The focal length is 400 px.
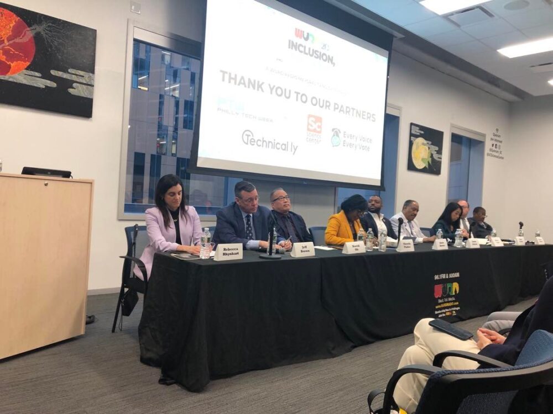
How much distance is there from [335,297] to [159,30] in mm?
3047

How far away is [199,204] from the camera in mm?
4461

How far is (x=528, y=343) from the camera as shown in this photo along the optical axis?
3.30 ft

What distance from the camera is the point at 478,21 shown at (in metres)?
4.77

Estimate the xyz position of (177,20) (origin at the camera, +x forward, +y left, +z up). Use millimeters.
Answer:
(4031, 993, 1868)

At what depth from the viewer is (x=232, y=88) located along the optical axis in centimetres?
397

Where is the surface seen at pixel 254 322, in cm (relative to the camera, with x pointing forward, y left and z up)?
(216, 12, -62)

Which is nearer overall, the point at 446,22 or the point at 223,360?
the point at 223,360

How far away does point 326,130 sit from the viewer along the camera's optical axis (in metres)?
4.77

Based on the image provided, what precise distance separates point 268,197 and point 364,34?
2.46 metres

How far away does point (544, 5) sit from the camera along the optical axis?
4289 mm

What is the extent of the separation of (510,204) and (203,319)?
879 cm

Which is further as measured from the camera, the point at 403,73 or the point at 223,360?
the point at 403,73

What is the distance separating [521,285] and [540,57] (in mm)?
3621

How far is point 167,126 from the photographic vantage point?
4203 millimetres

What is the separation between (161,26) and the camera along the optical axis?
3904 mm

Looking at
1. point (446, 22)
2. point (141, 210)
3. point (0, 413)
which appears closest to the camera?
point (0, 413)

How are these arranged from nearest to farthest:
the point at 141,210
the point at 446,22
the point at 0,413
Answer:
1. the point at 0,413
2. the point at 141,210
3. the point at 446,22

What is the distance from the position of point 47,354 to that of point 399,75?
19.3 feet

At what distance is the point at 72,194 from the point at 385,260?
209 centimetres

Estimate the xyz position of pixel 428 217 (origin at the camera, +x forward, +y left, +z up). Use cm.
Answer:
(710, -269, -19)

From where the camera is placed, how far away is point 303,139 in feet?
15.0
